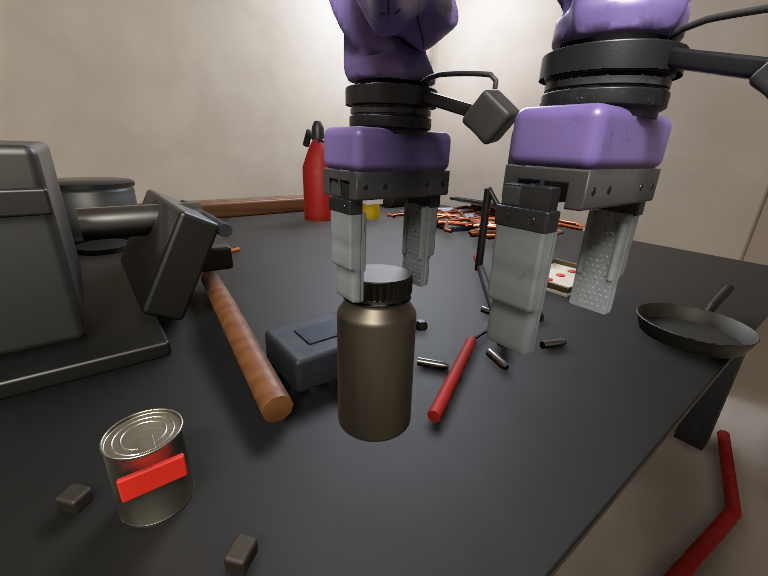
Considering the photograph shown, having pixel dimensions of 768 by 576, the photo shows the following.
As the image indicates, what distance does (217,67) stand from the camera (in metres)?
2.082

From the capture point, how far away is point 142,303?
74.6 centimetres

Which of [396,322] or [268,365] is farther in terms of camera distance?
[268,365]

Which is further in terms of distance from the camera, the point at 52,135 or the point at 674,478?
the point at 52,135

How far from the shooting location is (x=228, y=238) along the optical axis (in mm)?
1504

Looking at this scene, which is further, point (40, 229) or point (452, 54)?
point (452, 54)

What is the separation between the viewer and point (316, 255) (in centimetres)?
131.7

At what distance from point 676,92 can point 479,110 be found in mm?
2241

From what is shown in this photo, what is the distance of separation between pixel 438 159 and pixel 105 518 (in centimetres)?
48.0

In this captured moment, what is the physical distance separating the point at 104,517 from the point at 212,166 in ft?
7.162

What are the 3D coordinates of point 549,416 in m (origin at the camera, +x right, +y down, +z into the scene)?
(0.245, 0.190, 0.556)

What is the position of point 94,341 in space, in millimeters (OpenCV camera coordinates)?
(-506, 93, 657)

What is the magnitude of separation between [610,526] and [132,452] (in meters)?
1.438

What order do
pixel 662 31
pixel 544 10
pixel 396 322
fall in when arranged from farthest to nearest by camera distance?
pixel 544 10, pixel 396 322, pixel 662 31

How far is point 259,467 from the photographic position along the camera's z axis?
1.482 feet

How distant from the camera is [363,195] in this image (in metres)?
0.271

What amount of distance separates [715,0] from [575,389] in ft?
6.875

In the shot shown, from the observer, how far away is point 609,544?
116.2 cm

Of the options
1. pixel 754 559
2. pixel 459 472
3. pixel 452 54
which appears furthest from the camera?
pixel 452 54

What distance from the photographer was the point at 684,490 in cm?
135.9

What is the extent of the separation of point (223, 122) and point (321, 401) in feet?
7.012

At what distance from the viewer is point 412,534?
14.96 inches

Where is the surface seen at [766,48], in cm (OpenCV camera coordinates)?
(158.6, -99.3, 155.9)
